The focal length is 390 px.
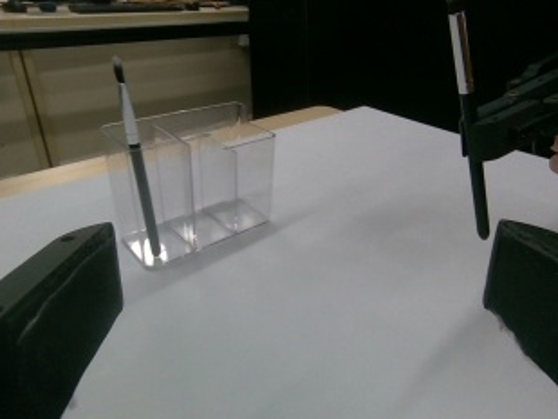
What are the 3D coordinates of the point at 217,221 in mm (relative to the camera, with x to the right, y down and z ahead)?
(-52, 10, 325)

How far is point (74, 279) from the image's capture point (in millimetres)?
70

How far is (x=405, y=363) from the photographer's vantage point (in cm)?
24.3

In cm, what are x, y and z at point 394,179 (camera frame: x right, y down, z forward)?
(13.6, -3.5, 46.9)

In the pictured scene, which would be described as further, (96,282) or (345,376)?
(345,376)

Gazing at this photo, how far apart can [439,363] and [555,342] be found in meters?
0.19

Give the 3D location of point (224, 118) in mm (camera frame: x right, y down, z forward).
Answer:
(-49, -82, 353)

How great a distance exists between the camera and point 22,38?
0.91 m

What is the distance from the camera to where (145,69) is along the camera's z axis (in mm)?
1543

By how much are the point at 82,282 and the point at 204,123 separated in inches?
11.25

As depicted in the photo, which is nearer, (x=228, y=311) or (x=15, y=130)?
(x=228, y=311)

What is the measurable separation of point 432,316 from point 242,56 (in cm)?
179.7

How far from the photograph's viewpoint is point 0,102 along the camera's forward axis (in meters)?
1.23

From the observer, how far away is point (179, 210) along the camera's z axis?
0.968ft

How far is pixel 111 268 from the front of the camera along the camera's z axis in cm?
8.3

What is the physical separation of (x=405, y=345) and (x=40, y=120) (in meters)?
1.48

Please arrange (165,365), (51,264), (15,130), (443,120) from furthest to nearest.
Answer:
(15,130) → (443,120) → (165,365) → (51,264)

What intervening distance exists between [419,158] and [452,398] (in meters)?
0.36

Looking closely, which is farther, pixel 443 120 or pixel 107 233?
pixel 443 120

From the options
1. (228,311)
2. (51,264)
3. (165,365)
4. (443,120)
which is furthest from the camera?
(443,120)

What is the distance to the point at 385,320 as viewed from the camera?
0.27 m

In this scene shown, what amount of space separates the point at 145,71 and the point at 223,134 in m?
1.37

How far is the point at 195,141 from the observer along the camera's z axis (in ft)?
0.92
